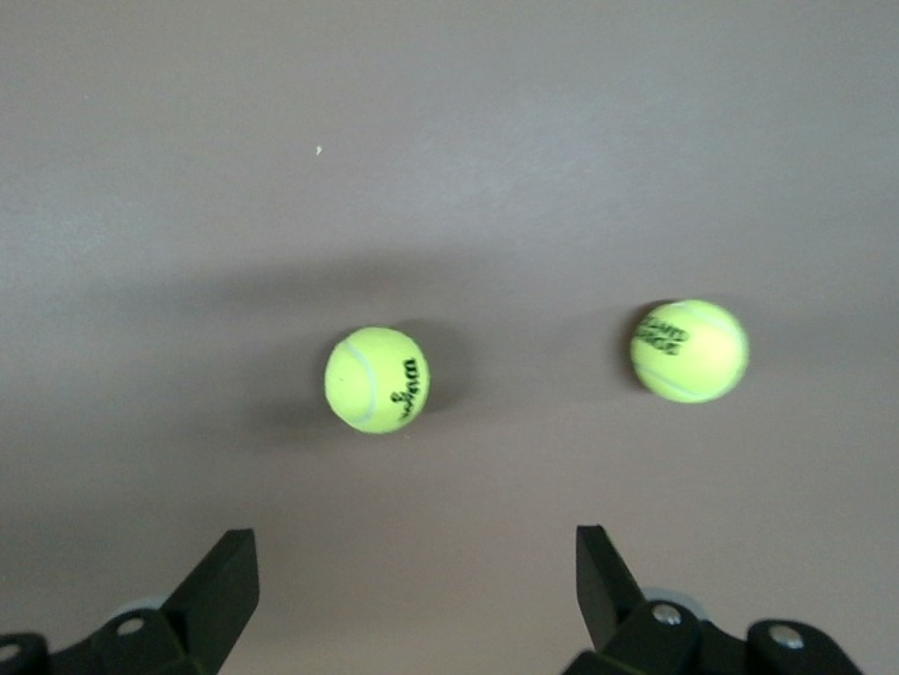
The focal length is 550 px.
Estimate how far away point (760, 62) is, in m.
0.353
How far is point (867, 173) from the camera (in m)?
0.368
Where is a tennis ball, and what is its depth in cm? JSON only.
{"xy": [375, 371], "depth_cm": 32.6}
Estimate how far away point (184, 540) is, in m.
0.410
